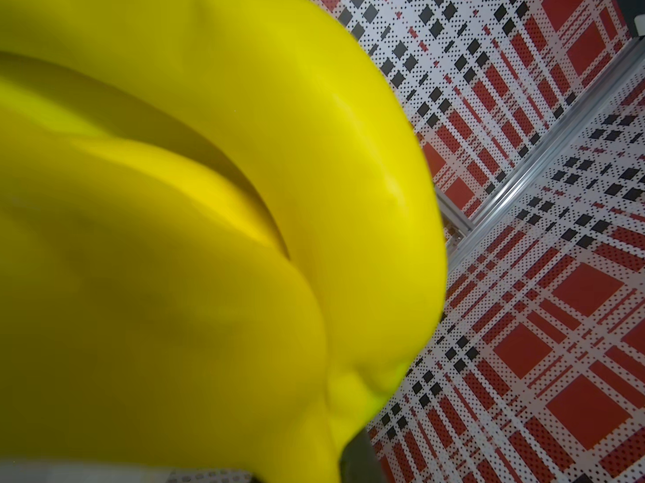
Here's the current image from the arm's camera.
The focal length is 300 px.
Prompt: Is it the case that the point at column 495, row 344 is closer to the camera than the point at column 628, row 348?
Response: No.

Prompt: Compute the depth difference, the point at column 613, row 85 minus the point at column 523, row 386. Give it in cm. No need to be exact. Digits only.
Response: 13

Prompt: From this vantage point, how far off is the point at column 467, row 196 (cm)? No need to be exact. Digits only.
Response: 71

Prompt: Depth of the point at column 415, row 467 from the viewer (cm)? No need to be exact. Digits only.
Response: 58

